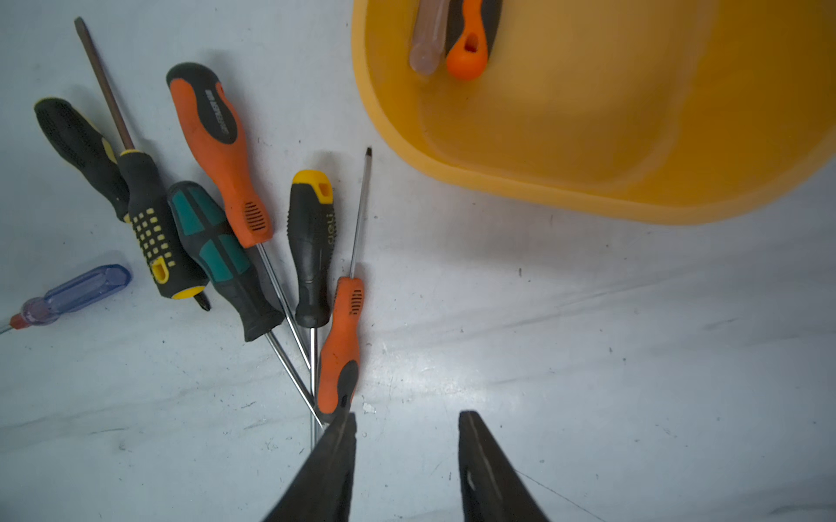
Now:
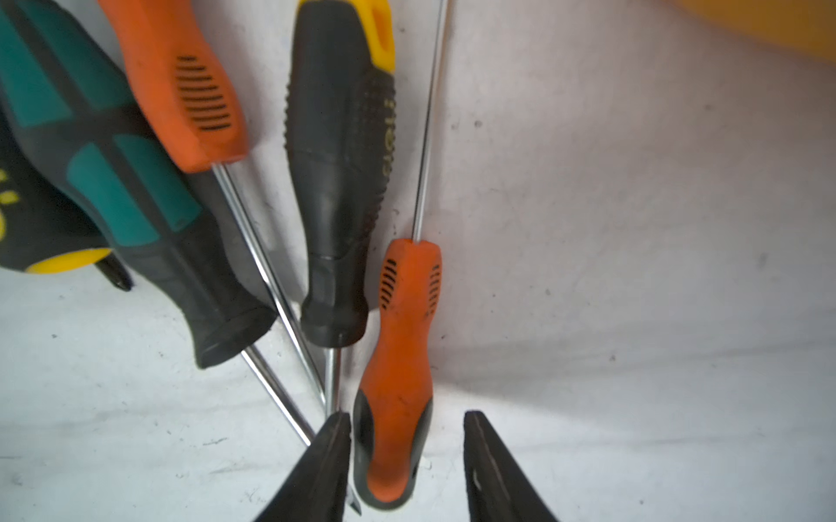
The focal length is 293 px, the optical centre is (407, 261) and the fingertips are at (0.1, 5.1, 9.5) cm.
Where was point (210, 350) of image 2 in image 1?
[252, 330]
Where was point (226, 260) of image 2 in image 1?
[260, 289]
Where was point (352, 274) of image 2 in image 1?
[320, 289]
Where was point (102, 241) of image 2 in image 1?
[206, 281]
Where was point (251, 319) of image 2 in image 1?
[271, 316]
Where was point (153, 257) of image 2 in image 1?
[230, 286]
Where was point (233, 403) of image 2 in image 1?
[260, 376]
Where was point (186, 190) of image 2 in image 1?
[244, 256]
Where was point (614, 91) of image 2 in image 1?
[432, 200]
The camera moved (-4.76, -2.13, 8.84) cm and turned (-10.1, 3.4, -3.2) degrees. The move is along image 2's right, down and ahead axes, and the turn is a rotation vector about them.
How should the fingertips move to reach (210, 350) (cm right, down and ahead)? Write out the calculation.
In image 1: (252, 330)
Lens distortion: small
Without the rotation = (252, 330) rotated by (10.1, -3.4, 3.2) degrees = (231, 269)
Shift in y = 269 - 350 = -81 px
Pixels from centre = 269 - 261 = 8 px
Depth = (focal length * move down - pixels from centre * move ahead) / shift = (293 * (-2.13) - 8 * 8.84) / (-81) = (-624.09 - 70.72) / (-81) = -694.81 / (-81) = 8.6 cm
Right of the camera = (x - centre x) * depth / focal length = (210 - 407) * 8.6 / 293 = -5.8 cm
Down from the camera = (y - centre y) * depth / focal length = (350 - 261) * 8.6 / 293 = 2.6 cm
Offset = (right, down, depth) - fingertips = (-5.8, 2.6, 8.6) - (0.1, 5.1, 9.5) = (-5.9, -2.5, -0.9) cm
Between the fingers? no
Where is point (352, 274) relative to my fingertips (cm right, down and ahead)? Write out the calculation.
In image 1: (320, 289)
Lens distortion: small
Without the rotation = (320, 289) rotated by (10.1, -3.4, 3.2) degrees = (301, 232)
Shift in x = 301 - 352 = -51 px
Pixels from centre = 301 - 407 = -106 px
Depth = (focal length * move right - pixels from centre * move ahead) / shift = (293 * (-4.76) - (-106) * 8.84) / (-51) = (-1394.68 - (-937.04)) / (-51) = -457.64 / (-51) = 9.0 cm
Right of the camera = (x - centre x) * depth / focal length = (352 - 407) * 9.0 / 293 = -1.7 cm
Down from the camera = (y - centre y) * depth / focal length = (274 - 261) * 9.0 / 293 = 0.4 cm
Offset = (right, down, depth) - fingertips = (-1.7, 0.4, 9.0) - (0.1, 5.1, 9.5) = (-1.8, -4.7, -0.5) cm
Between the fingers? no
